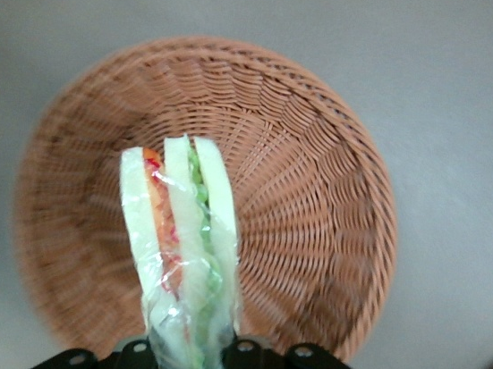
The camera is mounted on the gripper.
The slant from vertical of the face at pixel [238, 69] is 32 deg.
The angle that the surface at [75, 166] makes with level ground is 54 deg.
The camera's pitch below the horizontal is 81 deg.
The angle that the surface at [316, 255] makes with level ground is 8 deg.
